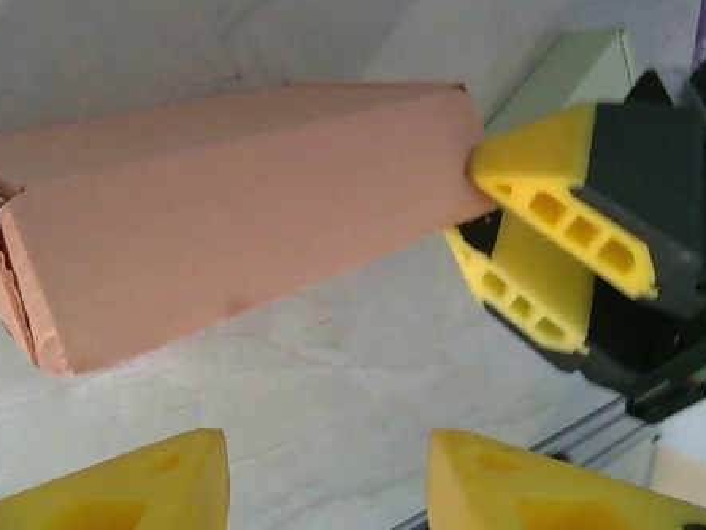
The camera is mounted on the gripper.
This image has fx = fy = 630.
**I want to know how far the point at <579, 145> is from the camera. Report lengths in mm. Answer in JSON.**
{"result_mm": 179}

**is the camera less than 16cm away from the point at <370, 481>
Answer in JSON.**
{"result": false}

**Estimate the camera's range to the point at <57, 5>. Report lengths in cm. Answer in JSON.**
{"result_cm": 20.7}

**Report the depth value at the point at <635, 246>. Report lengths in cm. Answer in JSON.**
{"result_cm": 17.2}

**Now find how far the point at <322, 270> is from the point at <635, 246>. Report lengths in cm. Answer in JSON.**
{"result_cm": 8.5}

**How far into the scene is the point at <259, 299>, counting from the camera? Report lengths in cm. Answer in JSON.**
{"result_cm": 15.0}

